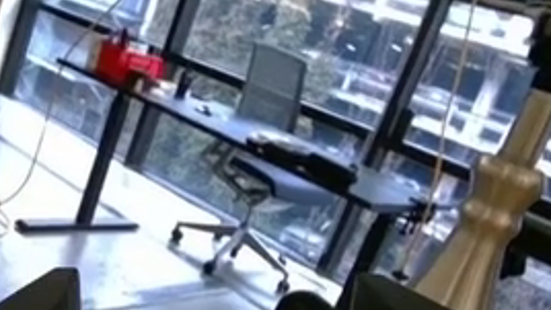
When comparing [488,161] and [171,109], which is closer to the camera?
[488,161]

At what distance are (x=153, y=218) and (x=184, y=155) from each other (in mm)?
645

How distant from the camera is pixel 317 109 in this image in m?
3.854

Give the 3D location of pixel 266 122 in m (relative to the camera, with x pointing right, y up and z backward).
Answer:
(-0.062, 0.170, -3.550)

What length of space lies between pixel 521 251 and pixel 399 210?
0.984m

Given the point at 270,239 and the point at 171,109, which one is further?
the point at 270,239

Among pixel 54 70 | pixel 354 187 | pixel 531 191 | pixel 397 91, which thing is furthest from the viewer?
pixel 54 70

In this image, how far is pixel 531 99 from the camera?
1.342 feet

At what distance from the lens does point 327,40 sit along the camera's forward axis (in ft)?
12.772

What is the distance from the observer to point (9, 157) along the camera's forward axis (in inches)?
145.53

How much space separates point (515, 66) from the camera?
136.60 inches

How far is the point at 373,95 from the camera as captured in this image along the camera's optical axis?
12.303 ft

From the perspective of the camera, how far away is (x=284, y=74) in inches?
139.60

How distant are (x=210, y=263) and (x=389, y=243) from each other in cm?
87.1

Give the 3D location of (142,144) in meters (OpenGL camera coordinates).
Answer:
(-0.862, 0.067, -4.247)

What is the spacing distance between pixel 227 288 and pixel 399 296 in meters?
3.070

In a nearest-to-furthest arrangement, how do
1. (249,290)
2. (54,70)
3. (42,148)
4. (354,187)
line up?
1. (354,187)
2. (249,290)
3. (42,148)
4. (54,70)

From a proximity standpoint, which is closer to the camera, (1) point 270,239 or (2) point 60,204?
(2) point 60,204

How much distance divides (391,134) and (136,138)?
161.0 centimetres

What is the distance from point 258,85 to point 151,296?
1392 millimetres

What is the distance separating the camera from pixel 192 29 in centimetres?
429.7

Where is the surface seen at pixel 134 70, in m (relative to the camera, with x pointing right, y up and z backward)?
(-0.578, 0.345, -2.689)

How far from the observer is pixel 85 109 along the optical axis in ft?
14.736
